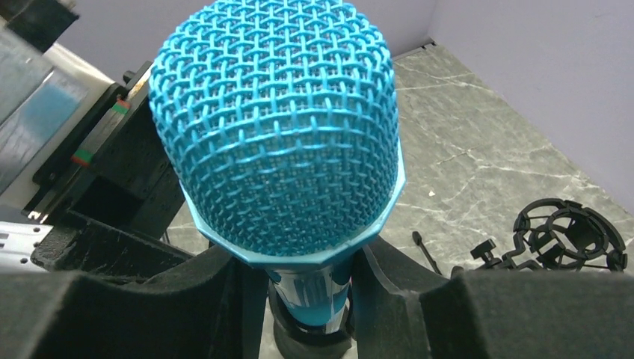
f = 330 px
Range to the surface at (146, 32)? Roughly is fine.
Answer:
I'd say 20 inches.
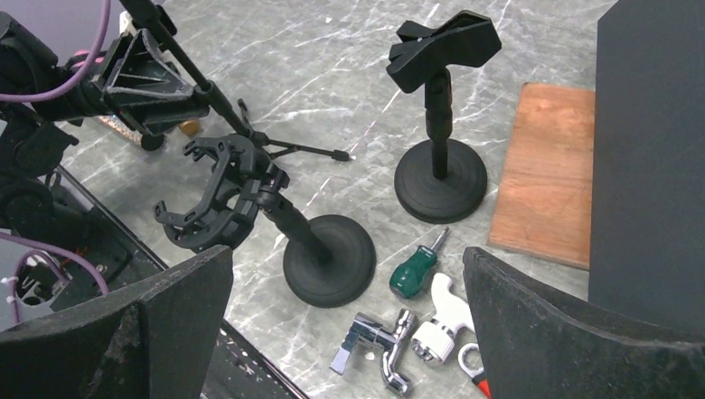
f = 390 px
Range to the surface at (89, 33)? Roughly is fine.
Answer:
I'd say 28 inches.
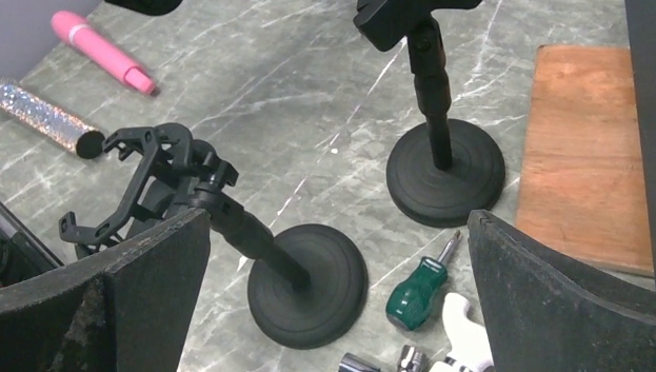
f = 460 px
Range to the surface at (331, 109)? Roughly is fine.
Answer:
I'd say 20 inches.
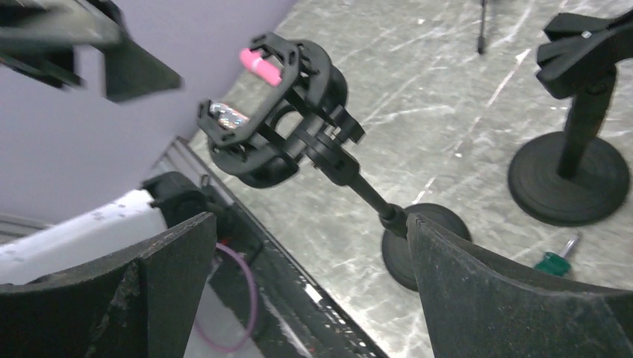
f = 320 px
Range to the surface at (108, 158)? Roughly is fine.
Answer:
I'd say 27 inches.
